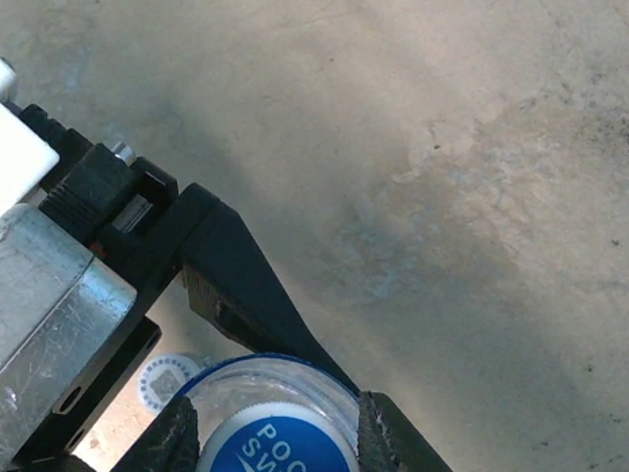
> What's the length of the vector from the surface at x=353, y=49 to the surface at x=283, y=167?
86mm
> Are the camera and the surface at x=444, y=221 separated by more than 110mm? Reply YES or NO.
YES
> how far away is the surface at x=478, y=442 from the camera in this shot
243mm
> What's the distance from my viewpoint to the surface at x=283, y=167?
291mm
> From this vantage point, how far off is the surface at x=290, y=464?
87mm
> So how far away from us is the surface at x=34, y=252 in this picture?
72mm
